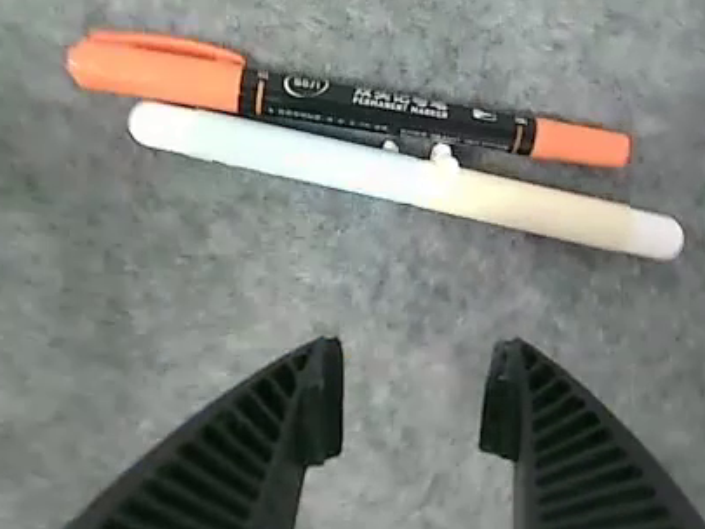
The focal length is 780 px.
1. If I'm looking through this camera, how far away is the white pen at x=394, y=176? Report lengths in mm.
198
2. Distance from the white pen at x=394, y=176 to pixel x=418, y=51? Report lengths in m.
0.036
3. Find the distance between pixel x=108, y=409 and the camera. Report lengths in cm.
20.5
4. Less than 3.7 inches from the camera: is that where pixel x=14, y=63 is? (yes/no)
No.
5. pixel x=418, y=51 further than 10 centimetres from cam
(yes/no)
Yes.
